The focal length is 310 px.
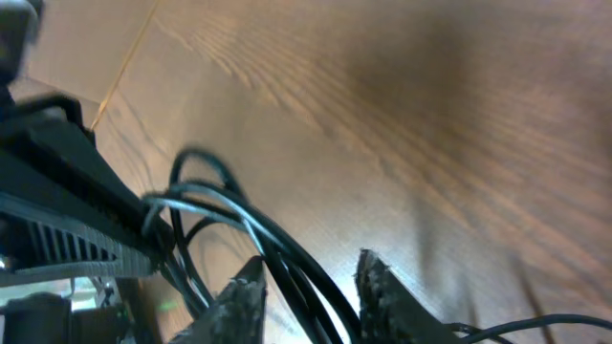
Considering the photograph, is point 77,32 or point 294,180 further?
point 77,32

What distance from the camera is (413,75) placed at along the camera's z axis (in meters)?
0.300

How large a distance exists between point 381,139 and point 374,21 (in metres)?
0.141

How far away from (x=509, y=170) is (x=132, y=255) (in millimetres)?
253

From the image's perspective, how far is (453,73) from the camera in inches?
10.88

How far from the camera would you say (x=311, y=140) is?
1.171ft

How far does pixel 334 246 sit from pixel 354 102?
15.2 cm

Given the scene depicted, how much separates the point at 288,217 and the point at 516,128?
0.231m

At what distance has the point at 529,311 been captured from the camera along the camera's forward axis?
20.8 centimetres

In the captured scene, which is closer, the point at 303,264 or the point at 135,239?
the point at 303,264

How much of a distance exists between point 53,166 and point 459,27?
322mm

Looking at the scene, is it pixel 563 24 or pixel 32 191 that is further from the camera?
pixel 563 24

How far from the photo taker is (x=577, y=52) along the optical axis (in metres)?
0.226

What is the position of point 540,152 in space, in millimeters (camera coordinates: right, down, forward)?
(173, -13, 224)

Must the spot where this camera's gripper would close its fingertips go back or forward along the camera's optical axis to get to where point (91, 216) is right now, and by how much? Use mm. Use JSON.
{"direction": "forward", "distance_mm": 32}

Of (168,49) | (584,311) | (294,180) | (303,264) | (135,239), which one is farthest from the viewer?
(168,49)

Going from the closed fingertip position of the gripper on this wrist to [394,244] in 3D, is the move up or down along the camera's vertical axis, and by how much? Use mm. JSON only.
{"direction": "down", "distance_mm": 30}

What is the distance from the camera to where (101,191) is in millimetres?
136

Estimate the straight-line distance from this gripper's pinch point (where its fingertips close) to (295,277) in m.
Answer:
0.015

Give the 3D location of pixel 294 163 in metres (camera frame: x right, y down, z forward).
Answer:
(-0.011, -0.008, 0.365)

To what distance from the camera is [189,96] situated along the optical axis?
1.797 ft

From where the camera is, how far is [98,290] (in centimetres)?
49.9

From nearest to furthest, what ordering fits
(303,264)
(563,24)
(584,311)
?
(303,264)
(584,311)
(563,24)

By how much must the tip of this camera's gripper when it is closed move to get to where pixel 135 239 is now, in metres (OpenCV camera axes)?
(-0.072, -0.005, 0.038)

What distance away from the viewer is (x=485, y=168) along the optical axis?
243 millimetres

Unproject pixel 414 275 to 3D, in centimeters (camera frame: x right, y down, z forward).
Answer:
(9.2, 8.7, 25.7)

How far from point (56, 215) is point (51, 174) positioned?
0.029m
